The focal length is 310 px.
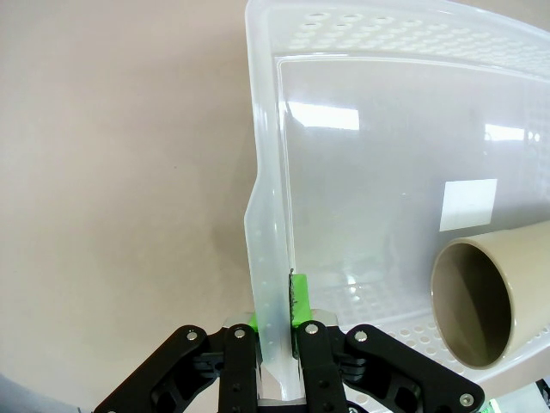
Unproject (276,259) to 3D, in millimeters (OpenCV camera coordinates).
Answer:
(1, 18, 114)

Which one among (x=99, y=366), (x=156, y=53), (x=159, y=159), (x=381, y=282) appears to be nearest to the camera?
(x=156, y=53)

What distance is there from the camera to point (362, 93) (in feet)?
0.550

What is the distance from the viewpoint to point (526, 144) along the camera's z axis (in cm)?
18.0

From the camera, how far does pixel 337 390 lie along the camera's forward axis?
77 millimetres

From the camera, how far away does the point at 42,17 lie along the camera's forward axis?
0.147 m

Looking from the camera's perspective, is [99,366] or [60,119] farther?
[99,366]

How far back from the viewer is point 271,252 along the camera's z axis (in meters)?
0.113

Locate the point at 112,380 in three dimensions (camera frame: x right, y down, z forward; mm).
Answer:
(-172, 179, 264)

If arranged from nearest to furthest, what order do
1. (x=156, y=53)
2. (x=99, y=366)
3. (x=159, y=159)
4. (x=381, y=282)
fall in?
(x=156, y=53)
(x=159, y=159)
(x=381, y=282)
(x=99, y=366)

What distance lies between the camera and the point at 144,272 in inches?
8.44

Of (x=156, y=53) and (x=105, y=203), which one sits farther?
(x=105, y=203)

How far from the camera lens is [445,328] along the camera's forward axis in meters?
0.194

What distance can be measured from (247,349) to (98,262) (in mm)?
170

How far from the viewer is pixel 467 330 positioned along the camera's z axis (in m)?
0.184

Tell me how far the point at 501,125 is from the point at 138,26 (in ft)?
0.826

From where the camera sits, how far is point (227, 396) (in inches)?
3.10

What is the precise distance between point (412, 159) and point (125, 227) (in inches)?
7.80

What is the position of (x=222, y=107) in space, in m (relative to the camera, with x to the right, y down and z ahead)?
(-0.031, -0.061, 0.177)

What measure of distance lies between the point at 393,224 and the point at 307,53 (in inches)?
4.71

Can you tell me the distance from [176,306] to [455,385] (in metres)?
0.202

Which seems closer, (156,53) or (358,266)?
(156,53)

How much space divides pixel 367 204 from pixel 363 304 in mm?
78
